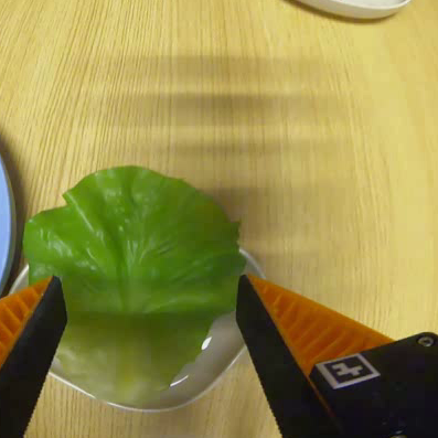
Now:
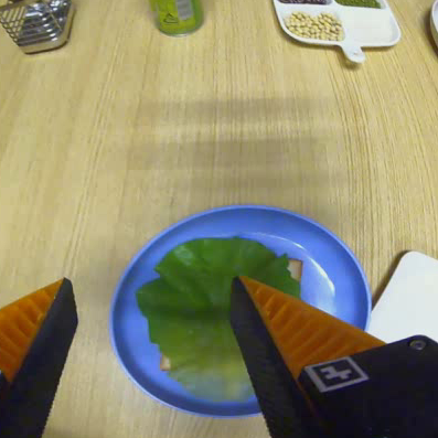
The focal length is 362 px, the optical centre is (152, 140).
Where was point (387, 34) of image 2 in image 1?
out of view
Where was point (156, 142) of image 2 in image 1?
out of view
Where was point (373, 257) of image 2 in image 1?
[63, 170]
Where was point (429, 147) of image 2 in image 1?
[183, 47]
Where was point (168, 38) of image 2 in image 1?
out of view
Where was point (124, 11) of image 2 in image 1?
out of view
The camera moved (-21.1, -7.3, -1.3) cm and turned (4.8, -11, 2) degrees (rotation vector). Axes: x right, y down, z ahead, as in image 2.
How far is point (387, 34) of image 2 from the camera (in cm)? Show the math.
Same point in image 1: out of view, so can't triangulate
Depth by eye ~ 36.5 cm
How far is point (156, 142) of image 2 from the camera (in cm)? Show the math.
Same point in image 1: out of view, so can't triangulate
Depth by eye ~ 37.3 cm
